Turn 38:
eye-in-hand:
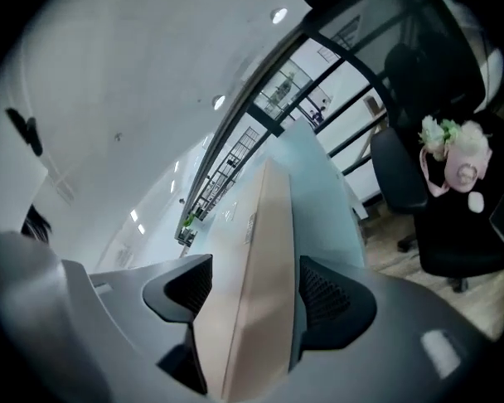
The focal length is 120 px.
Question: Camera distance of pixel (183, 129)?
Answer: 3.42 metres

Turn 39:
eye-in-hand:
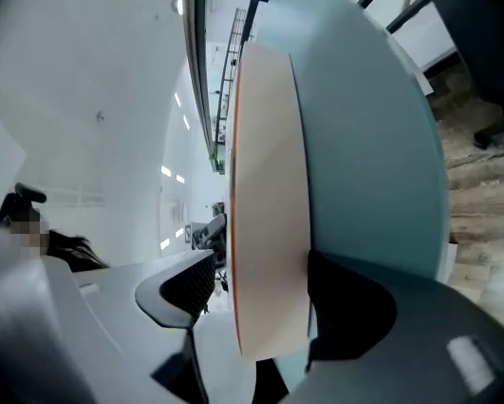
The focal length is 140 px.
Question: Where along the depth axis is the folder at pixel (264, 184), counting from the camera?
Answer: 0.09 metres

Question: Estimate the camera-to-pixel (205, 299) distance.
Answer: 0.08 metres

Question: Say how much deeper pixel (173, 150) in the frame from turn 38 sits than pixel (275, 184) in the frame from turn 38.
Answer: 3.07 metres

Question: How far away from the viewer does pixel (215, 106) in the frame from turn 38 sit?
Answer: 3.15 metres

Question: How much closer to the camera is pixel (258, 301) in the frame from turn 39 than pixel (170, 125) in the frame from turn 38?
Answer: 2.87 metres

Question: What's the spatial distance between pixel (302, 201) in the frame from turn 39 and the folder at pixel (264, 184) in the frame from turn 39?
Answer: 0.03 metres

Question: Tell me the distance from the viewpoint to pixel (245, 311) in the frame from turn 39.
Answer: 0.08 metres

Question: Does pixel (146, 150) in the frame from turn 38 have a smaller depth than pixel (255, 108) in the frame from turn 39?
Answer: no

